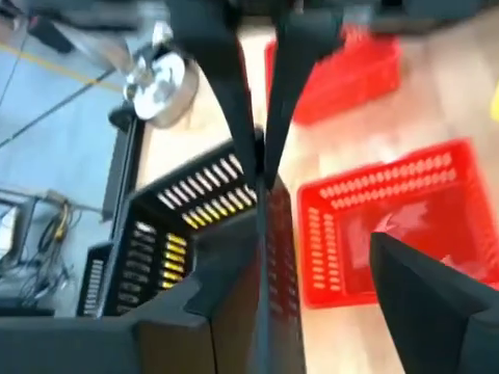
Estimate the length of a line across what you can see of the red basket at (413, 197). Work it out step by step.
True size: about 15.0 cm
Opposite edges: (300, 234), (491, 213)
Size in pixels = sqrt((491 - 300)^2 + (234 - 213)^2) = 192 px
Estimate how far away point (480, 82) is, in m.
0.317
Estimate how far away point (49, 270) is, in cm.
211.7
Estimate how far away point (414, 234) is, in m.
0.300
